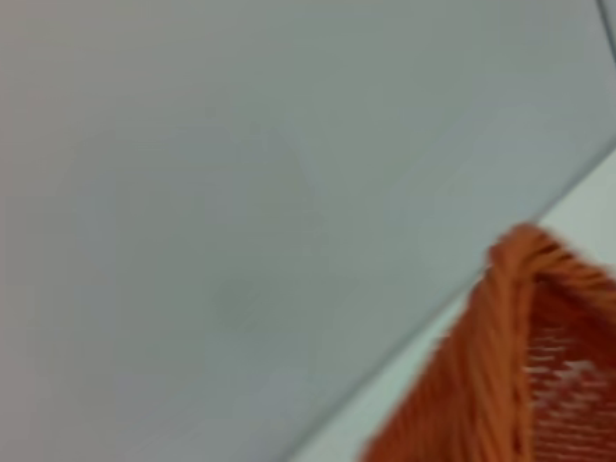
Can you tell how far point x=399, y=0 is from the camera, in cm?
40.2 cm
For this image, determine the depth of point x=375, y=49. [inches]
16.0 in
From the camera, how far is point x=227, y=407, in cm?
45.4 cm
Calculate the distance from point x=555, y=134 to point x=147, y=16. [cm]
26.9 cm
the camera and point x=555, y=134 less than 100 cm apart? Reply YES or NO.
YES
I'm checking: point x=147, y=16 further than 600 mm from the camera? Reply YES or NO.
NO
